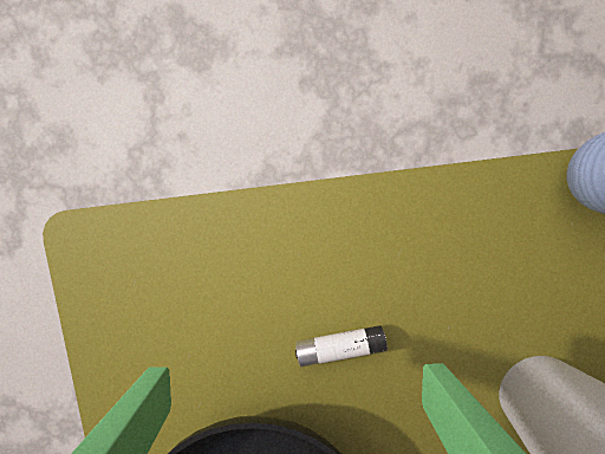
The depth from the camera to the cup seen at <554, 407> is 6.6 inches.
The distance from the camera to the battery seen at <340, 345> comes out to 7.7 inches.
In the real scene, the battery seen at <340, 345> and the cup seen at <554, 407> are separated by 4.1 inches, point to point.
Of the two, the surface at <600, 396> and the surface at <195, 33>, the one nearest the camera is the surface at <600, 396>.
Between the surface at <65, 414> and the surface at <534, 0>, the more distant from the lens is the surface at <65, 414>.
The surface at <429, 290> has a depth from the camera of 8.1 inches.
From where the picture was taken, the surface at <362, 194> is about 7.8 inches away.
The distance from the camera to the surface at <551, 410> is 6.6 inches.
